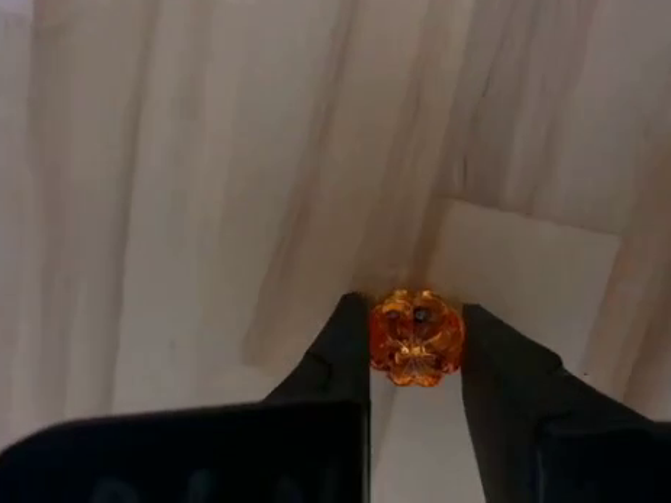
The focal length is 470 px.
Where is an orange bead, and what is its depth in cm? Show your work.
Location: (416, 322)
Edge pixels: (417, 292), (417, 383)
Span in pixels = 383 - 292 = 91 px
Actual span ≈ 2.0 cm
Distance from the camera = focal length × actual span / span in pixels = 470 × 2.0 / 91 = 10.3 cm
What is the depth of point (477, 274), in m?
0.10
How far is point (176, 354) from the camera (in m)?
0.10
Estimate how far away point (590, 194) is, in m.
0.10
